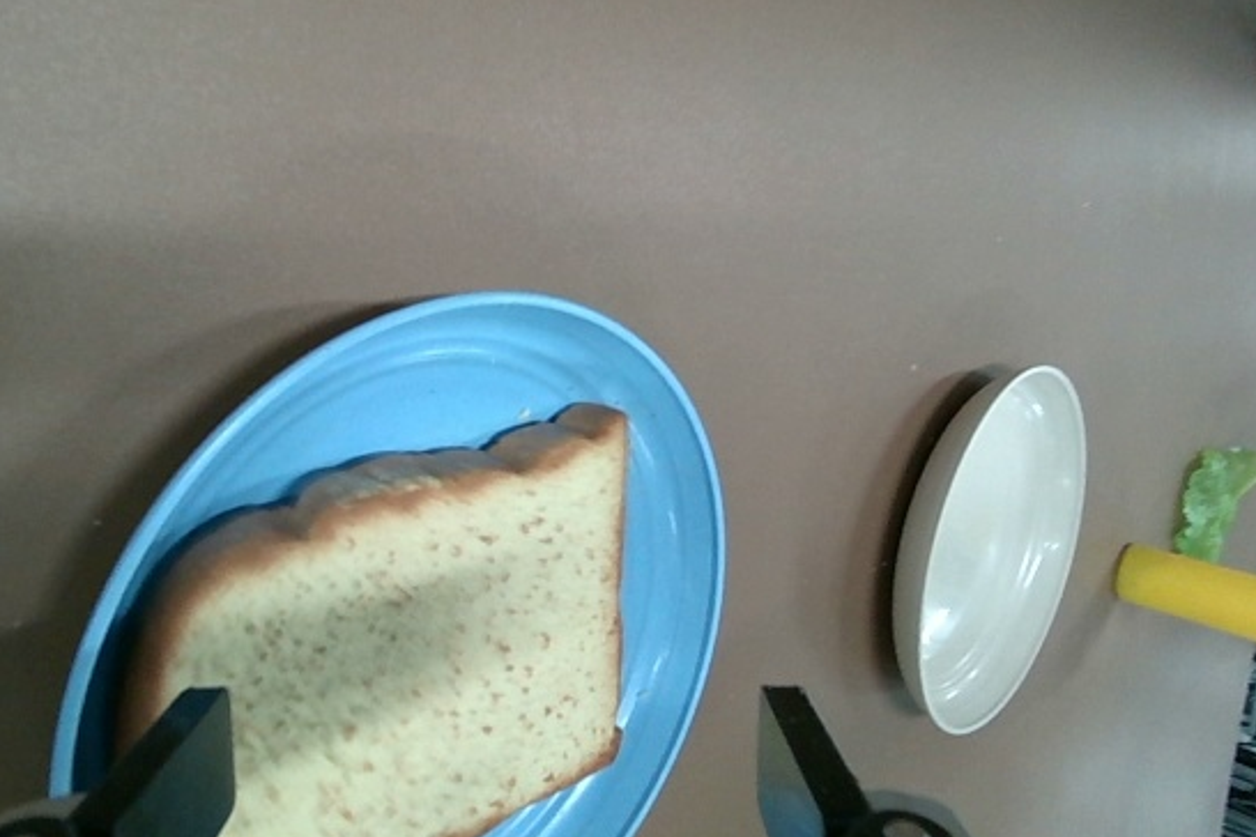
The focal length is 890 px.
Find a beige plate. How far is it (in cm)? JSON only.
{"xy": [992, 550], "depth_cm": 50.7}
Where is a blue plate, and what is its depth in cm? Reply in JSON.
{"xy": [479, 371], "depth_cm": 23.9}
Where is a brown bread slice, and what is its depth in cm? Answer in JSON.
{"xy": [410, 661], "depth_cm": 21.9}
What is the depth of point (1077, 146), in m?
0.52
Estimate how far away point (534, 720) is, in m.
0.25
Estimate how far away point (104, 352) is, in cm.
18.4
